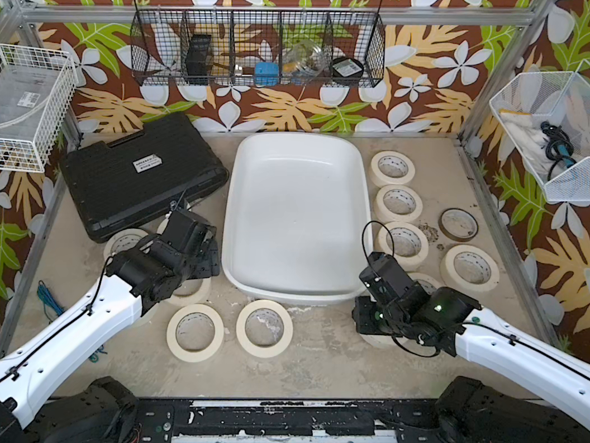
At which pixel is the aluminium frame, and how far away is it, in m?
(42, 180), 1.102 m
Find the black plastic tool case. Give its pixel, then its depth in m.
(167, 165), 1.068 m
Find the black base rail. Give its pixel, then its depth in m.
(167, 422), 0.755 m
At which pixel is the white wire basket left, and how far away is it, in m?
(8, 107), 0.802 m
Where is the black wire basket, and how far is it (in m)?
(191, 41), 0.995 m
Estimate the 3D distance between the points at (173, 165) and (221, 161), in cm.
12.6
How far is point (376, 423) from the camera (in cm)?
75.5
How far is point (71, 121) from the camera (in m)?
1.224
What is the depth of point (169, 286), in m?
0.576
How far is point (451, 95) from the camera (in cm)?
117.4
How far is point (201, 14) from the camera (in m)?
0.943
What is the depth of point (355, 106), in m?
1.203
